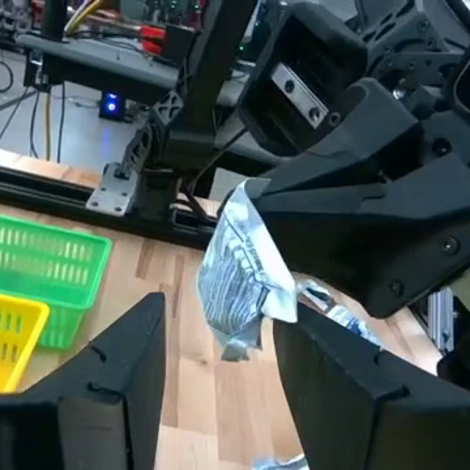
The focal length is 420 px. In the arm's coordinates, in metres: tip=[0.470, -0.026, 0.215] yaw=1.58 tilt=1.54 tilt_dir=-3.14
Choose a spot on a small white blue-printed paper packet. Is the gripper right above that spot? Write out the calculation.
Small white blue-printed paper packet: at (251, 291)
Going straight down, the gripper lands at: (225, 312)
Gap right in the picture ≈ 0.003 m
Gap up in the picture ≈ -0.005 m (as if seen from straight overhead; perspective puts the point's pixel above the landing spot)
Picture right, in the arm's axes = (cos(yaw), sin(yaw)) = (cos(1.58), sin(1.58)) = (-0.009, 1.000)
Picture up, in the arm's axes = (-sin(yaw), cos(yaw)) = (-1.000, -0.009)
Move = gap right * picture right + gap up * picture up = 0.003 * (-0.009, 1.000) + (-0.005) * (-1.000, -0.009) = (0.005, 0.003) m
Goal = tip + move = (0.470, -0.026) + (0.005, 0.003) = (0.475, -0.023) m
Distance to move = sqrt(0.005^2 + 0.003^2) = 0.006 m
Lined up (within 0.02 m)? 0.006 < 0.02, so yes
